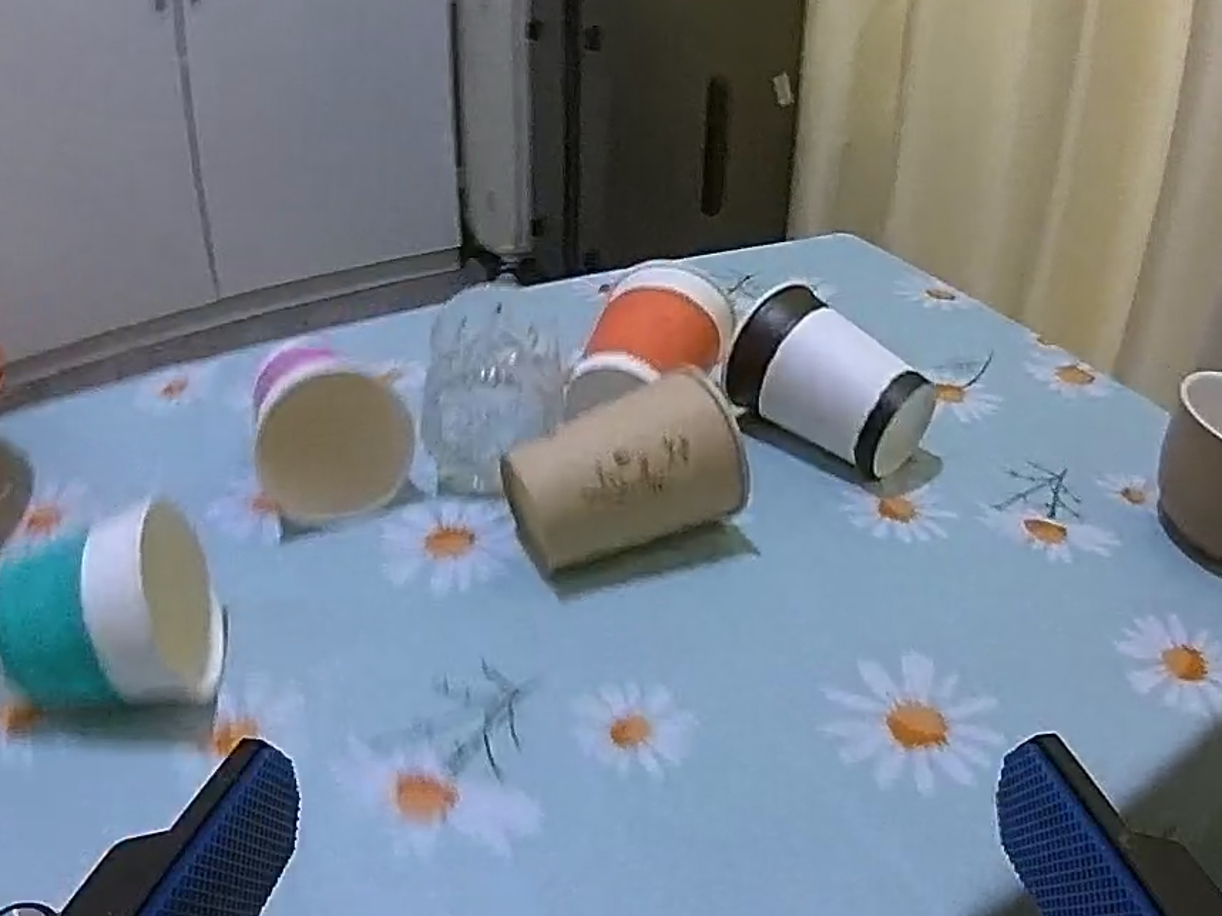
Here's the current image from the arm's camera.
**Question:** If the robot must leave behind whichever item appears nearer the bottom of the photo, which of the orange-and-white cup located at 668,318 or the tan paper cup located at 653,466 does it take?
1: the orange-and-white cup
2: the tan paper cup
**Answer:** 1

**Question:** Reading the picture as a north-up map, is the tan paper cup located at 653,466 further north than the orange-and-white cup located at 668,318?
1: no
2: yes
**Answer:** 1

